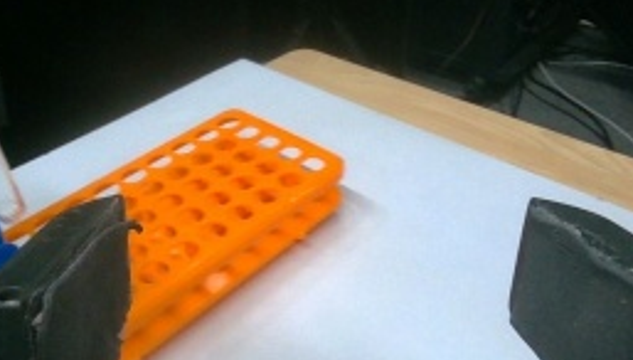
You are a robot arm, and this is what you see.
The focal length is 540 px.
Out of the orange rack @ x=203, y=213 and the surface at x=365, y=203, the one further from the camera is the surface at x=365, y=203.
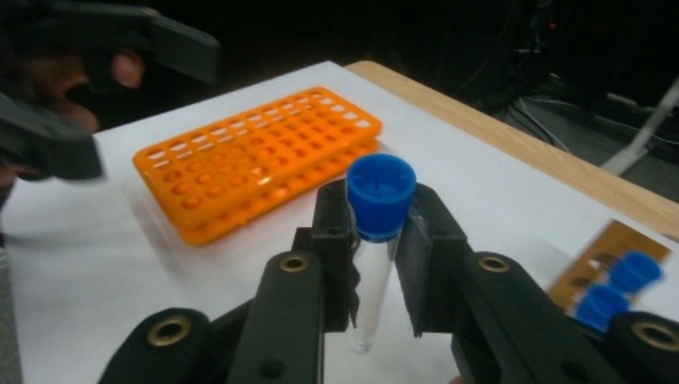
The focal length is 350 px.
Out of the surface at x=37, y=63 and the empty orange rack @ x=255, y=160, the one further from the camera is the empty orange rack @ x=255, y=160.
